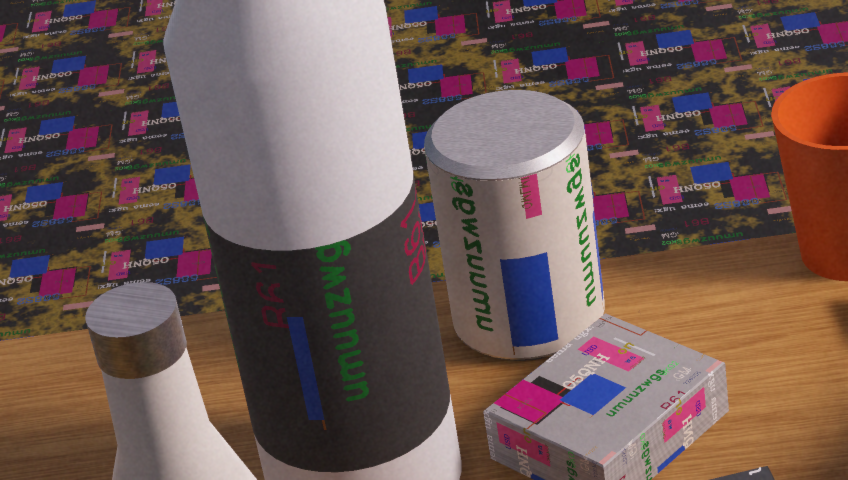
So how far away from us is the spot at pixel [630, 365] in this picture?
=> 38.9 inches
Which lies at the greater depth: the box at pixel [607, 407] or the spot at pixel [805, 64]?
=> the spot at pixel [805, 64]
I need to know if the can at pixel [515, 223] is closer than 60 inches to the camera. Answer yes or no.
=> yes
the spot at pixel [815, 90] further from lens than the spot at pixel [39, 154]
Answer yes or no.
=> no
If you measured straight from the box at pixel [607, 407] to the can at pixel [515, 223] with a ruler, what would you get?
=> 3.8 inches
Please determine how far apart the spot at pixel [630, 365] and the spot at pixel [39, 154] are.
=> 72.9 inches
